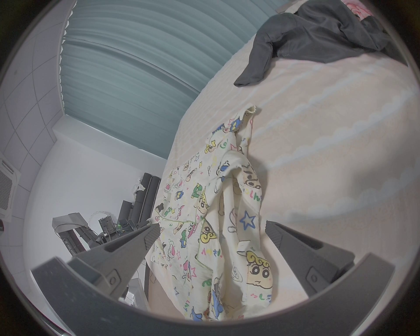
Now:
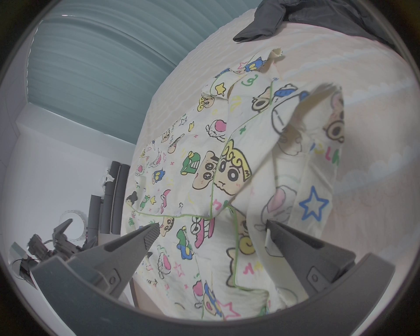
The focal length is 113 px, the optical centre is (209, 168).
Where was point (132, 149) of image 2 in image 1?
[163, 165]
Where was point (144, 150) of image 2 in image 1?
[171, 172]
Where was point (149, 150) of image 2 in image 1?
[175, 174]
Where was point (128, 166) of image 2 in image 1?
[159, 179]
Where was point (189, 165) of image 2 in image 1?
[196, 192]
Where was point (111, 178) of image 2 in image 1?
[142, 187]
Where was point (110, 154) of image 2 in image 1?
[142, 166]
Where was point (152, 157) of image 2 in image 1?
[176, 179]
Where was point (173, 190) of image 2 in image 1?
[186, 206]
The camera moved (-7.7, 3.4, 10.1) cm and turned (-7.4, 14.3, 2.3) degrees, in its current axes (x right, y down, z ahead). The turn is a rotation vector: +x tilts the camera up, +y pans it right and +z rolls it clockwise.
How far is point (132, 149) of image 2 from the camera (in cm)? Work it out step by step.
Same point in image 1: (163, 165)
Lens distortion: too large to triangulate
Depth by eye ≈ 193.8 cm
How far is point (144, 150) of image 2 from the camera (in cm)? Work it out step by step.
Same point in image 1: (171, 172)
Lens distortion: too large to triangulate
Depth by eye ≈ 42.8 cm
